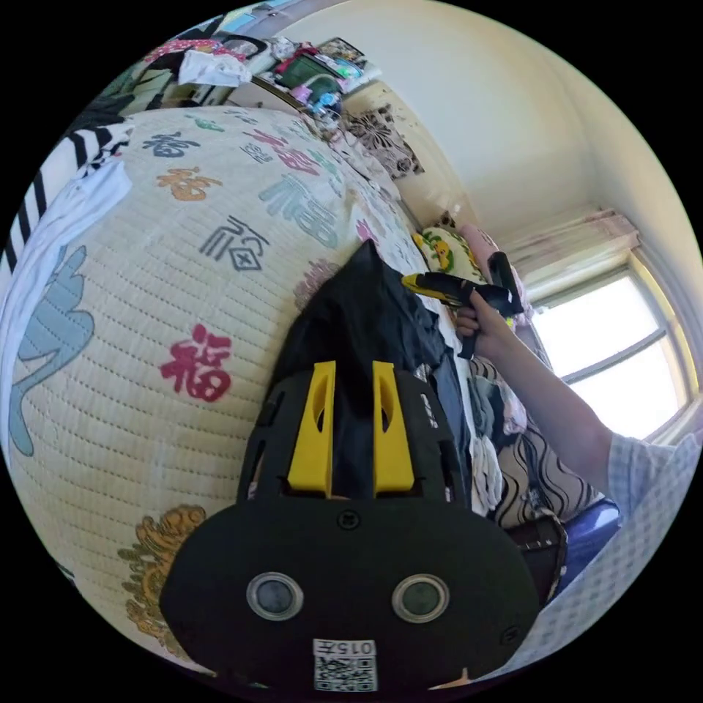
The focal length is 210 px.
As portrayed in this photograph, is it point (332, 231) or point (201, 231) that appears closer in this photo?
point (201, 231)

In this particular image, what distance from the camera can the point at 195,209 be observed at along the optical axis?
122 mm

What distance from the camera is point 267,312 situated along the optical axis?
16.4cm

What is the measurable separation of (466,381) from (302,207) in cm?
90.3

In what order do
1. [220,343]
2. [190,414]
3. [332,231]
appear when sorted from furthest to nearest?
[332,231]
[220,343]
[190,414]

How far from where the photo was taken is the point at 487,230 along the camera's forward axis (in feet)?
5.235

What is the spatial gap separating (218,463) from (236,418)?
0.104 ft

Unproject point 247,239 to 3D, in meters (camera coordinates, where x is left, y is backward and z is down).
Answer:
(0.103, -0.163, -0.115)

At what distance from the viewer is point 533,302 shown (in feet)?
4.474

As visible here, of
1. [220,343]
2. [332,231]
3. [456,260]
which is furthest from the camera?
[456,260]

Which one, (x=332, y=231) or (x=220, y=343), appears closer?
(x=220, y=343)

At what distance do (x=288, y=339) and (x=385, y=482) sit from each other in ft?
0.460

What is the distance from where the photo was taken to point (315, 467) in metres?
0.065

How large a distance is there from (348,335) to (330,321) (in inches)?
0.94

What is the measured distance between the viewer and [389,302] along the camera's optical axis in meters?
0.332

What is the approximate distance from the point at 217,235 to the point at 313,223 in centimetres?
17.2

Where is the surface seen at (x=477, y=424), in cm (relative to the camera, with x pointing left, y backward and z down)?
(-53.0, -75.9, 28.0)

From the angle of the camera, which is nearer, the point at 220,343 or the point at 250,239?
the point at 220,343

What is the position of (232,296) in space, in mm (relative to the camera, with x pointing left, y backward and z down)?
(94, -140, -49)

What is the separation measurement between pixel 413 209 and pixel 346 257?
5.434ft

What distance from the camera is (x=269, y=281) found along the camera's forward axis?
6.82 inches

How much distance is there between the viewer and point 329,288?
0.225 meters

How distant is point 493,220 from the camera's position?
1499 millimetres
